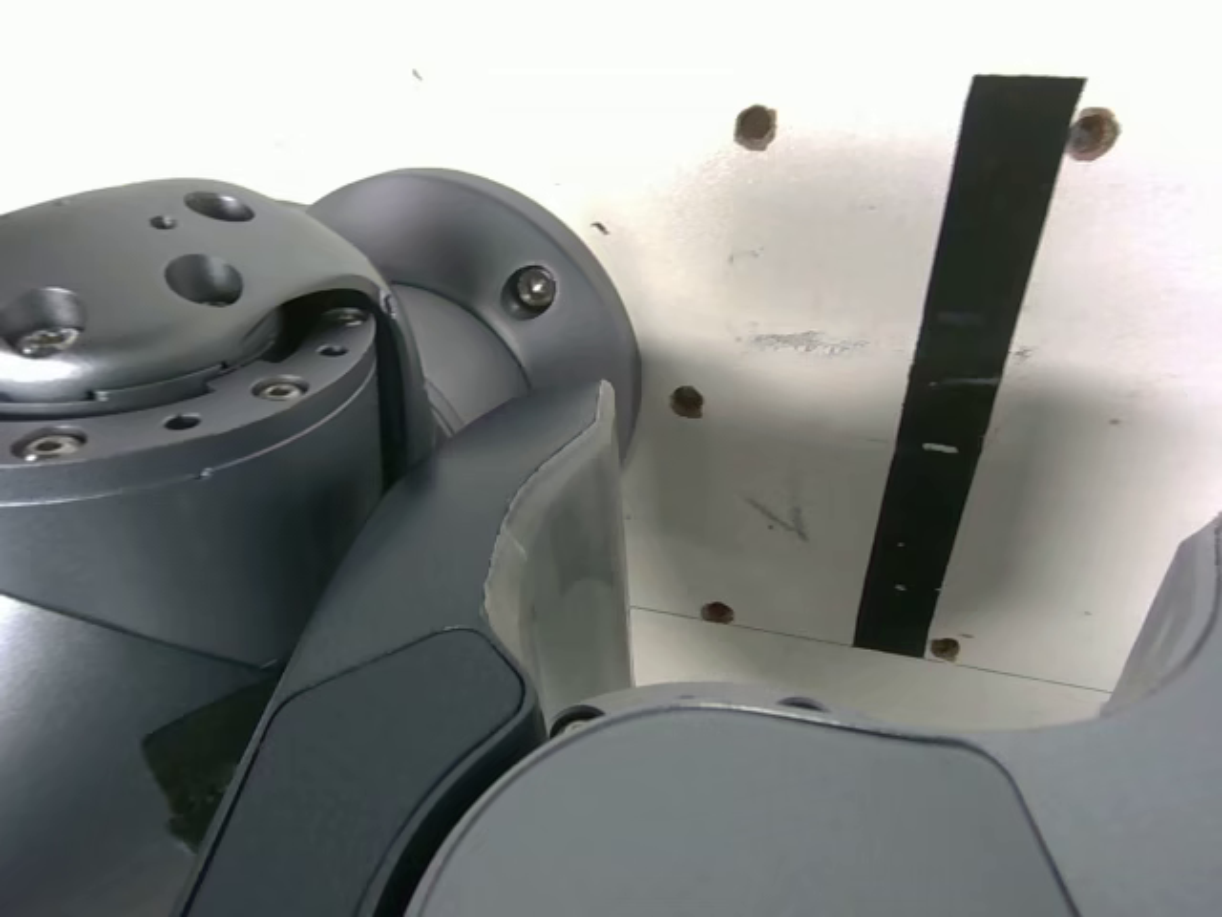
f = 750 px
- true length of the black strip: 148 mm
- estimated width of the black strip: 20 mm
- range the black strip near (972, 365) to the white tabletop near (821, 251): 44 mm
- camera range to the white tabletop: 166 mm
